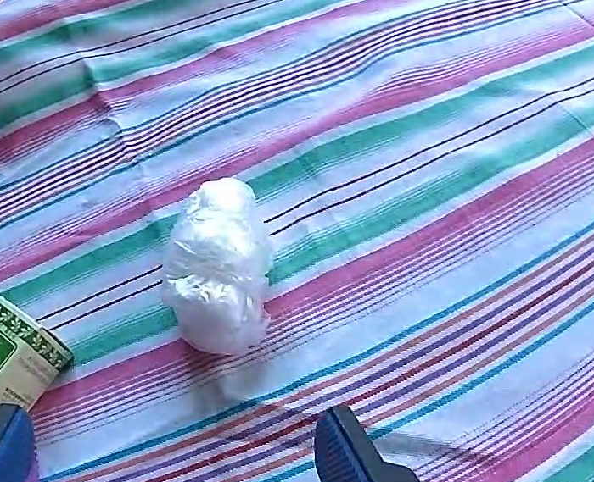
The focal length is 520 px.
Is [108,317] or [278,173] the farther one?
[278,173]

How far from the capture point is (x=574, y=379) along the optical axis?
18.0 centimetres

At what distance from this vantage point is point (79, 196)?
0.265 m

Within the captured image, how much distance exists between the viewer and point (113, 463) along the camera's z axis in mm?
179

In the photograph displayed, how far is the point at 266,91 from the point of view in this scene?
0.292 metres

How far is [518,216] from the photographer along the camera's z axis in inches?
8.95

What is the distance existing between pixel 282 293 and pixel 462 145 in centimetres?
12.2

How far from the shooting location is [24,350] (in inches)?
7.18

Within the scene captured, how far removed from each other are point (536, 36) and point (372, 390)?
0.858 feet

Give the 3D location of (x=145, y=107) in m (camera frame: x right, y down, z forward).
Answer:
(-0.089, -0.082, 0.300)

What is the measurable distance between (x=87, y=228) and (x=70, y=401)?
0.303 feet

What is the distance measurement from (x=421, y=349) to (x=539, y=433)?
0.058m

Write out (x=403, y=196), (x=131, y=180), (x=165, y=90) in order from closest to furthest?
1. (x=403, y=196)
2. (x=131, y=180)
3. (x=165, y=90)

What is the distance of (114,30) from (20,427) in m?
0.300

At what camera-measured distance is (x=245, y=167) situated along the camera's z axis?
261 mm

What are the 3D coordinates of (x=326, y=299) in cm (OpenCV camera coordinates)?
(1.2, 2.4, 21.4)

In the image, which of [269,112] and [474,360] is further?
[269,112]

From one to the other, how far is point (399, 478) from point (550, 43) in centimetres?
31.3

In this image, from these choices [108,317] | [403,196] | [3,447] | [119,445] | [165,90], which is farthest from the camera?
[165,90]

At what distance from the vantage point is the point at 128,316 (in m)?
0.219

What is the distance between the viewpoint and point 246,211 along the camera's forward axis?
20.6cm

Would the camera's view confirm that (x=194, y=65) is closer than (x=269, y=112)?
No

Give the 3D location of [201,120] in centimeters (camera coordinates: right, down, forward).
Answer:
(-5.2, -6.8, 28.4)
